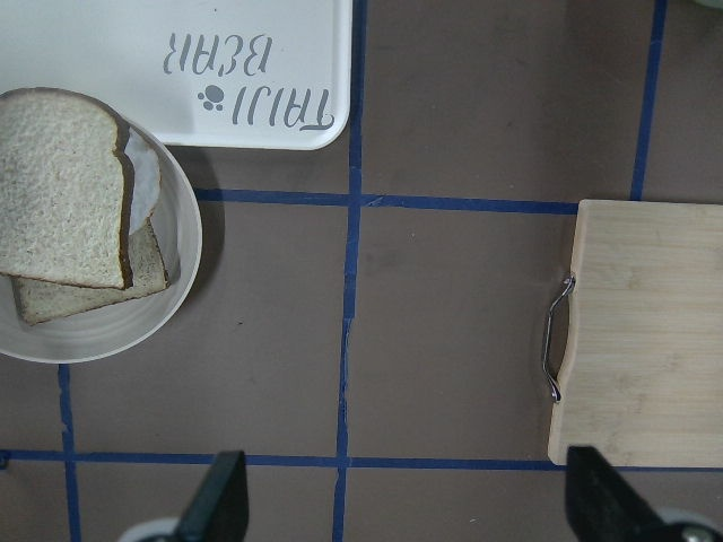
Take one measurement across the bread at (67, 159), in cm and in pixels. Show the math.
Physical size ≈ 12.3 cm
Edges: (67, 92), (67, 283)
Size in pixels = 283 - 92 = 191 px
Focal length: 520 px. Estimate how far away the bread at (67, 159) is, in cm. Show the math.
Distance from the camera = focal length * physical size / size in pixels = 520 * 12.3 / 191 = 33.5 cm
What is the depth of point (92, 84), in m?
0.407
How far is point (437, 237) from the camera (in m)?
0.444
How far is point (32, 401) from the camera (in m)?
0.459
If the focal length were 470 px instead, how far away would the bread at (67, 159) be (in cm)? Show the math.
Distance from the camera = focal length * physical size / size in pixels = 470 * 12.3 / 191 = 30.3 cm
